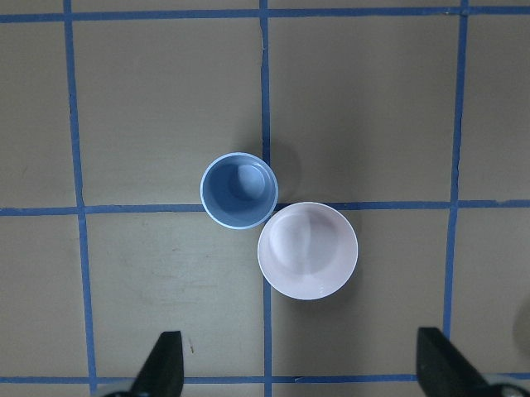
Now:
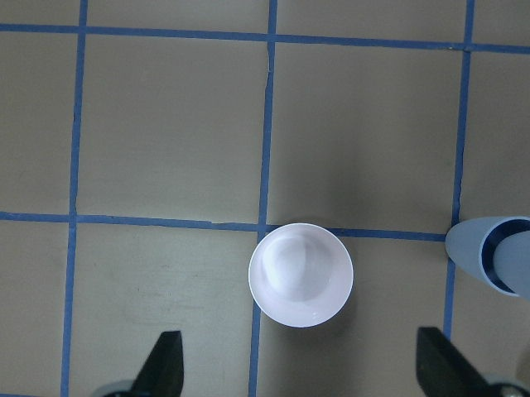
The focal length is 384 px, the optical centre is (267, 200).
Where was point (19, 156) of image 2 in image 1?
[20, 152]
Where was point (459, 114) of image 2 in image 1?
[456, 81]
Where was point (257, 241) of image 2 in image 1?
[264, 220]
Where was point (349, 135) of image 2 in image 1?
[348, 109]
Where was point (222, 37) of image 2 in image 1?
[213, 16]
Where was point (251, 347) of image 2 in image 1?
[264, 319]
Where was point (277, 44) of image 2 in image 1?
[269, 19]
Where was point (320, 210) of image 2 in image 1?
[322, 186]
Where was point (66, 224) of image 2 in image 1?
[75, 216]
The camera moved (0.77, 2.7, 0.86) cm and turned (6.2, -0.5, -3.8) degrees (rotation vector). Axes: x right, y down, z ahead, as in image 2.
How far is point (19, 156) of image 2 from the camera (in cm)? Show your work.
Match in image 1: (20, 152)
Lens distortion: small
Without the rotation = (20, 152) rotated by (-6.2, 0.5, 3.8) degrees = (29, 178)
Parallax in y = 178 - 156 = 22 px
Pixels from centre = 178 - 200 = -22 px
Depth = (focal length * move down - pixels from centre * move ahead) / parallax = (384 * 2.7 - (-22) * 0.86) / 22 = (1036.8 - (-18.92)) / 22 = 1055.72 / 22 = 48.0 cm
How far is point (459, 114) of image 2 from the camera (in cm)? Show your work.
Match in image 1: (456, 81)
Lens distortion: small
Without the rotation = (456, 81) rotated by (-6.2, 0.5, 3.8) degrees = (461, 137)
Parallax in y = 137 - 114 = 23 px
Pixels from centre = 137 - 200 = -63 px
Depth = (focal length * move down - pixels from centre * move ahead) / parallax = (384 * 2.7 - (-63) * 0.86) / 23 = (1036.8 - (-54.18)) / 23 = 1090.98 / 23 = 47.4 cm
